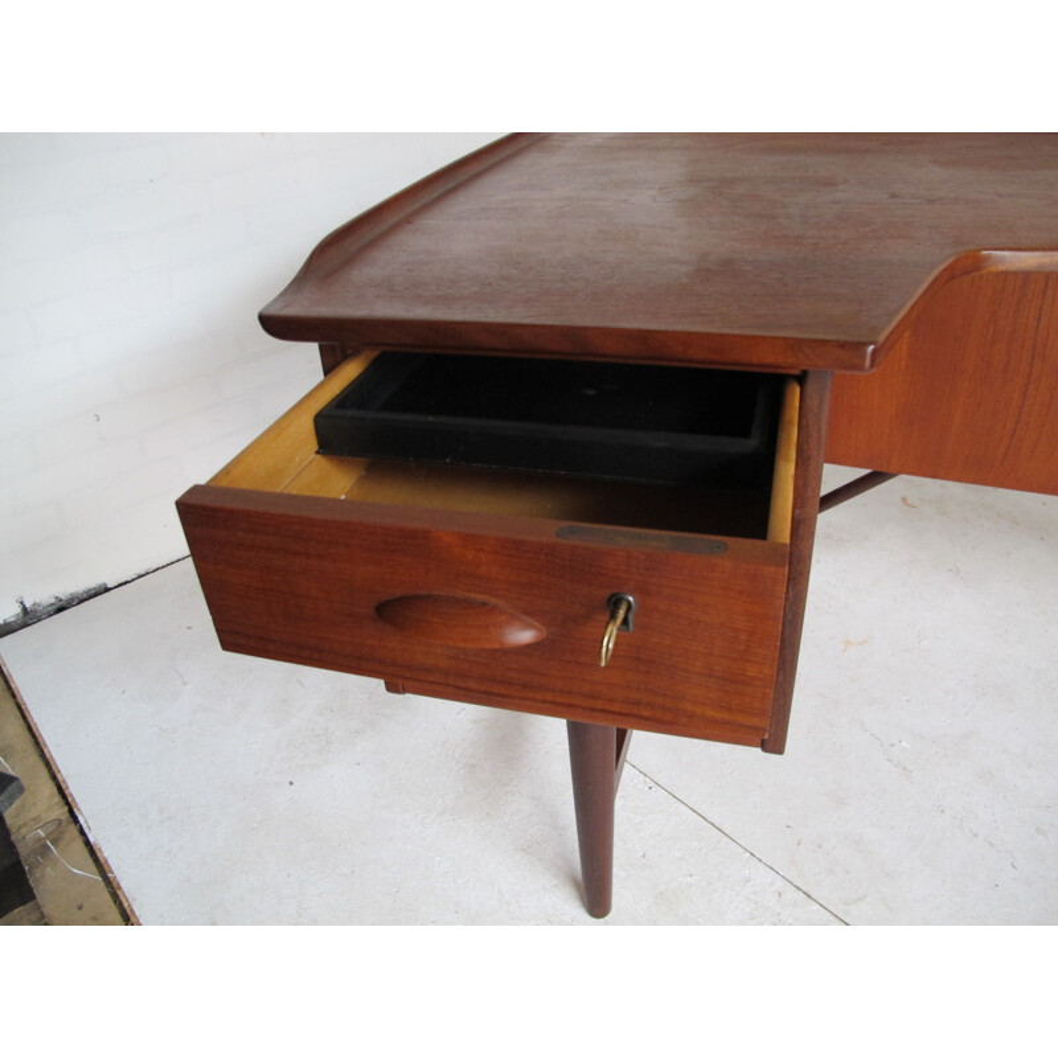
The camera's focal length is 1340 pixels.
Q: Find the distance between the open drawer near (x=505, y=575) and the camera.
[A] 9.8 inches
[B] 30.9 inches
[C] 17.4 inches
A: B
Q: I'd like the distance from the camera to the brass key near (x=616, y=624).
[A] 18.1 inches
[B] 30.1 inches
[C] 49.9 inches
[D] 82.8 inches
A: B
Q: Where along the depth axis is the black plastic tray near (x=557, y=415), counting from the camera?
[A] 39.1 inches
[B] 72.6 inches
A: A
